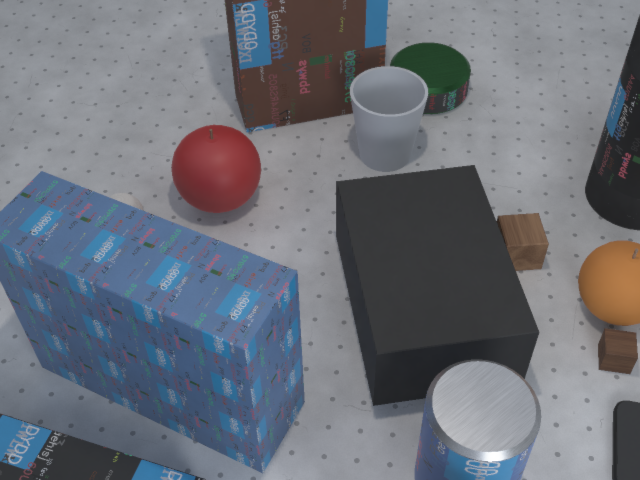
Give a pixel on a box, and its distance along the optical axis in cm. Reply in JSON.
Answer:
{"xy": [156, 316], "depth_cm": 53.1}

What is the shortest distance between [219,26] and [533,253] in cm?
48.0

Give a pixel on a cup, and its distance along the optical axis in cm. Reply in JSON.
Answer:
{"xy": [387, 131], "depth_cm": 78.8}

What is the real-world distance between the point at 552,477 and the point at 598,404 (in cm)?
7.7

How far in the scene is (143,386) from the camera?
2.043 feet

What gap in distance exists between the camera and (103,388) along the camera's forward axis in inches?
26.16

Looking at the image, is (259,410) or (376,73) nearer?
(259,410)

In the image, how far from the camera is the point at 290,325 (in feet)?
1.88

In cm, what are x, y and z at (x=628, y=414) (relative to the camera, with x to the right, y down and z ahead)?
(23.7, 13.4, 65.3)

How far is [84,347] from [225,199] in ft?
0.67

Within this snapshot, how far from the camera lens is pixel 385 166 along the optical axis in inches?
32.77

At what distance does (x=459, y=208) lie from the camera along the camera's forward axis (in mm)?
705

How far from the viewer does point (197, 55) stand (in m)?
0.97

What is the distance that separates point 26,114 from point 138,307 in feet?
1.49

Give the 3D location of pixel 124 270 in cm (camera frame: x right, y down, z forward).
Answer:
(-12.6, 2.0, 54.8)

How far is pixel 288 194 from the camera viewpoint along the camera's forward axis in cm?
82.1

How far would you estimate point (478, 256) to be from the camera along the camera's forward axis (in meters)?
0.67

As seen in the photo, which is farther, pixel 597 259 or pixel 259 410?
pixel 597 259
